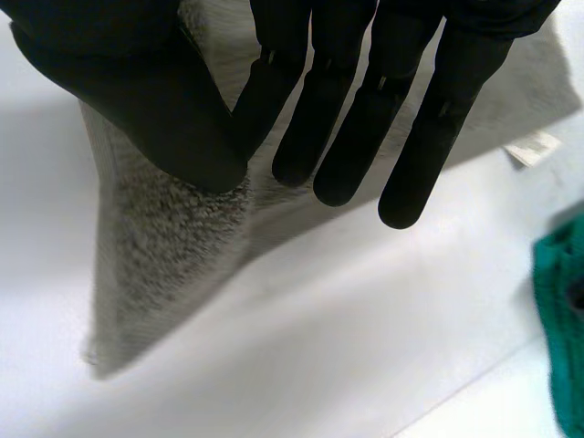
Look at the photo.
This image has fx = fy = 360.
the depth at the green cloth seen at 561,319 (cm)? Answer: 26.2 cm.
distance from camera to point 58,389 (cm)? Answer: Roughly 16.0 cm from the viewpoint.
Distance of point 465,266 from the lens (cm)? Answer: I'd estimate 24.9 cm.
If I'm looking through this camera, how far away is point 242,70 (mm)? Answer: About 193 mm from the camera.
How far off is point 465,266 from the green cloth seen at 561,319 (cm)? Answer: ~8.9 cm
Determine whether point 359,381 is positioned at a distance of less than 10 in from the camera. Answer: yes
